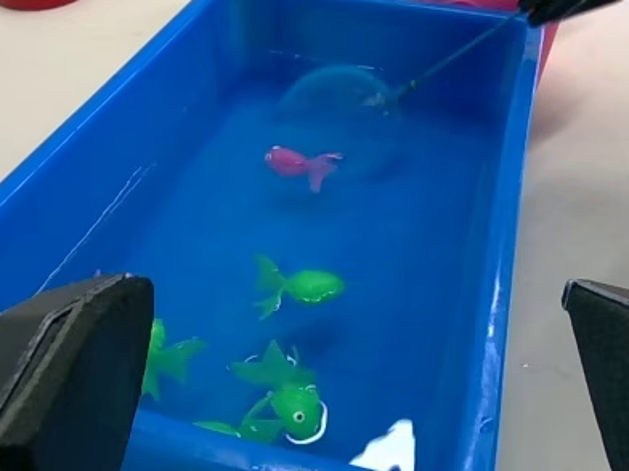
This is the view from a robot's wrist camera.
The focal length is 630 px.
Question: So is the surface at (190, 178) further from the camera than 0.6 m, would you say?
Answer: no

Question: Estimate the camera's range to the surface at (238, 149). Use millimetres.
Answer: 370 mm

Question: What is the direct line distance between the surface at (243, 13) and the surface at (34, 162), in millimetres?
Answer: 185 mm

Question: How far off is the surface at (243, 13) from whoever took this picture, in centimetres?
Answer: 39.3 cm

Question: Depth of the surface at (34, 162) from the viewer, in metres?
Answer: 0.258 m

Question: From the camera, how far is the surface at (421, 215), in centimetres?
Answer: 32.4 cm

